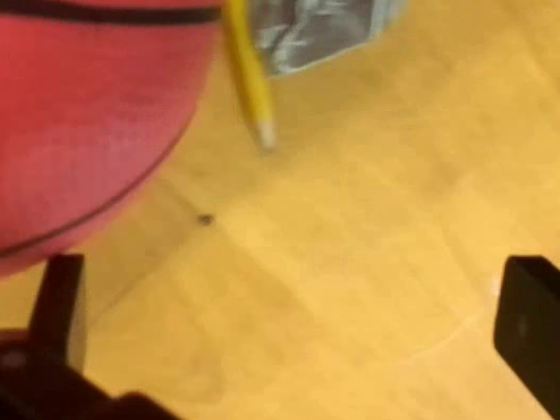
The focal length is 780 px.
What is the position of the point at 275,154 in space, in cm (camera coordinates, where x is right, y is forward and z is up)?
(-0.2, 26.9, 1.9)

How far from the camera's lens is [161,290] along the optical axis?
28.1cm

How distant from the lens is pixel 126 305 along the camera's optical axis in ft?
0.92

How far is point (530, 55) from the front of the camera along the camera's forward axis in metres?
0.29

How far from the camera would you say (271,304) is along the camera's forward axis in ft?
1.00

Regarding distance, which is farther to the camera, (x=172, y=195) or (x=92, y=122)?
(x=172, y=195)

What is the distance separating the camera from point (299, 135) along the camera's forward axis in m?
0.27

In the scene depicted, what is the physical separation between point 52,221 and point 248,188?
139 millimetres

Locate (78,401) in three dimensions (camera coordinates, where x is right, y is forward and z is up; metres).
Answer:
(-0.027, 0.101, -0.025)

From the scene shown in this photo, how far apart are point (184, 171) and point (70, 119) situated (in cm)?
13.3

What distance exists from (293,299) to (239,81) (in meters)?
0.10

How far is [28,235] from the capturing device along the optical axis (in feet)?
0.45

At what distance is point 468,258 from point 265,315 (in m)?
0.09

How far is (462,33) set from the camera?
10.73 inches

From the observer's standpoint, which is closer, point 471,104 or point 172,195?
point 172,195

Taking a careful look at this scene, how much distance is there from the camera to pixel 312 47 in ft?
0.75

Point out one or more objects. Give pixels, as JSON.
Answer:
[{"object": "yellow pencil", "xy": [237, 1]}]

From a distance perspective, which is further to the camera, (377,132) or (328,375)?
(328,375)
